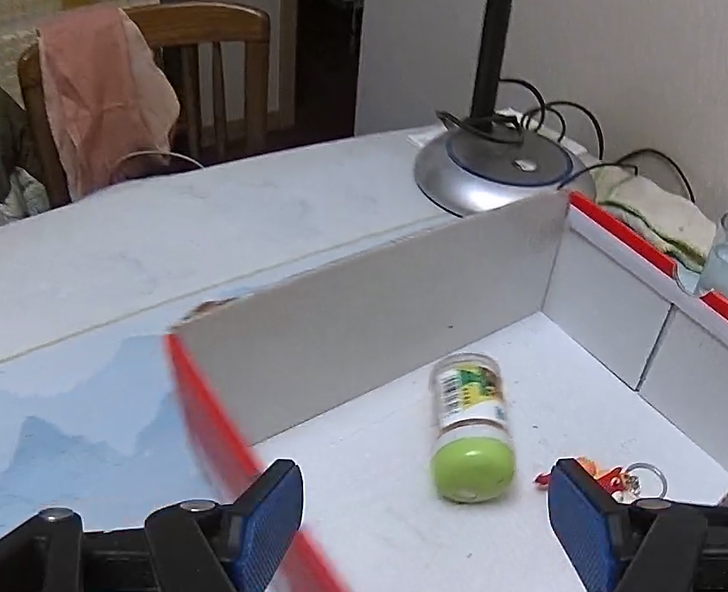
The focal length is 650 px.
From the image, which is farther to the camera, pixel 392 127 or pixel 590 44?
pixel 392 127

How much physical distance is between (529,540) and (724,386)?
0.154 m

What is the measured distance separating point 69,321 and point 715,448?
1.531 ft

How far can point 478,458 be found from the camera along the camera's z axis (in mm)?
333

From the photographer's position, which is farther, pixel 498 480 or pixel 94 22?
pixel 94 22

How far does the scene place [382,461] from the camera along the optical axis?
1.226ft

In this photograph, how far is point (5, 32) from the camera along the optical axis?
158.9 cm

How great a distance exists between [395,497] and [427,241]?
0.147m

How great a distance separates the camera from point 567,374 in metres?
0.435

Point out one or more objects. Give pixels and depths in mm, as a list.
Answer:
- box [399, 304]: 383 mm
- table [28, 278]: 489 mm

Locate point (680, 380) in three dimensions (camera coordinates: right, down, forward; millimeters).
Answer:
(204, 54, 382)

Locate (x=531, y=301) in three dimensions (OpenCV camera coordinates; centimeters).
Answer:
(12.4, 0.3, 46.8)

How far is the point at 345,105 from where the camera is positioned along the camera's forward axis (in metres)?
2.610

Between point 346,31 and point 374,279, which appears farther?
point 346,31

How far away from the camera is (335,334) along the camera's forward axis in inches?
14.37

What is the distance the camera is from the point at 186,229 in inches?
21.68

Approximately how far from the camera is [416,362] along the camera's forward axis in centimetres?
42.6

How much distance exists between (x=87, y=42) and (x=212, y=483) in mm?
896
